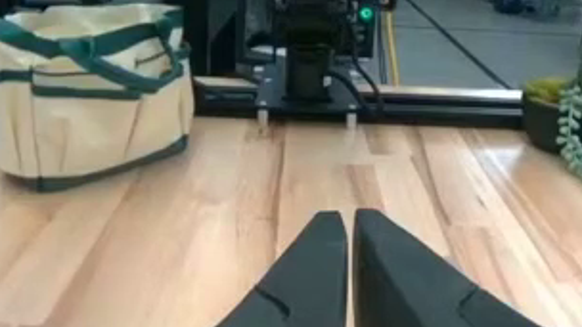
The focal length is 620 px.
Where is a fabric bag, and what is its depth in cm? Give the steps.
Pixel: (87, 94)
Edges: (72, 6), (99, 176)
Apparent size = √((99 - 72)² + (176 - 6)²) = 172 px
Real size ≈ 15.3 cm
Depth = focal length × real size / apparent size = 620 × 15.3 / 172 = 55.2 cm
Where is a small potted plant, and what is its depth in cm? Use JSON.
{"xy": [571, 106], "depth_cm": 65.5}
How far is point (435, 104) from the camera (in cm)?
81.9
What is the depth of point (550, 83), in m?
0.697
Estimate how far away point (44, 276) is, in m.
0.434
